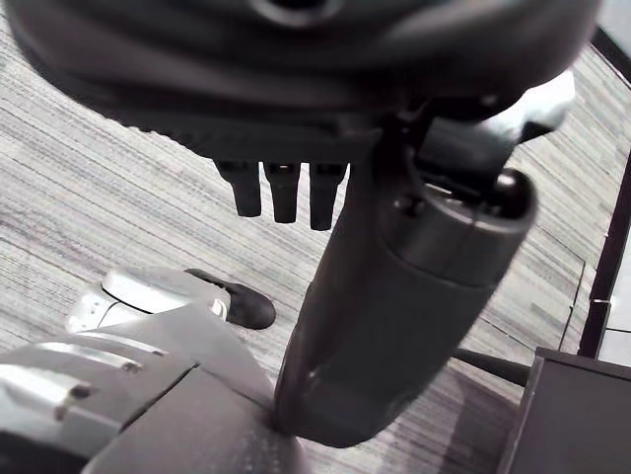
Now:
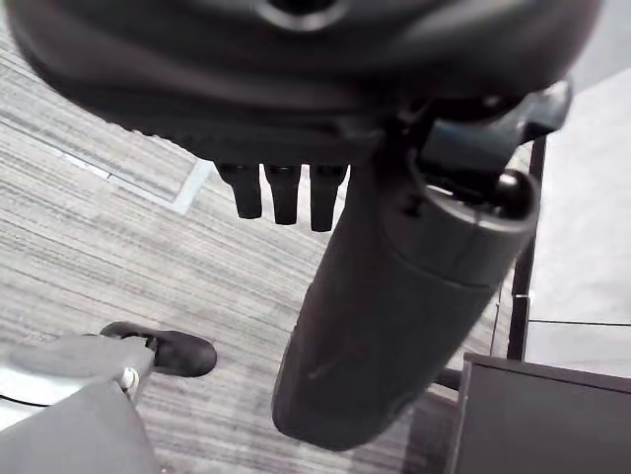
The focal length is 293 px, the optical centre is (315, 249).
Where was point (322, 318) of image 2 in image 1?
on the gripper
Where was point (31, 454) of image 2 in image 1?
out of view
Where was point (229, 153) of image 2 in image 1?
on the gripper
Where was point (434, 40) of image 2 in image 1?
on the gripper
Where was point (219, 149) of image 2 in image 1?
on the gripper
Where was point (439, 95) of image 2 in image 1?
on the gripper
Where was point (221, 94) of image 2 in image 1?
on the gripper
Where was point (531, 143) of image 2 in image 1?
hidden
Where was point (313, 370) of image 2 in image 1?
on the gripper
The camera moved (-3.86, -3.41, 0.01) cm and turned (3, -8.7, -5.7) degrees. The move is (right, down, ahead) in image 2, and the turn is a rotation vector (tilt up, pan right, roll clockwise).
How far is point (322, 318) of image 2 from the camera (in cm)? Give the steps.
Same point in image 1: it moves with the camera, so can't triangulate
Depth by eye ≈ 10.0 cm
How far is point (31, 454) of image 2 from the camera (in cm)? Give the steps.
Same point in image 1: out of view, so can't triangulate
Depth by eye ≈ 32.8 cm
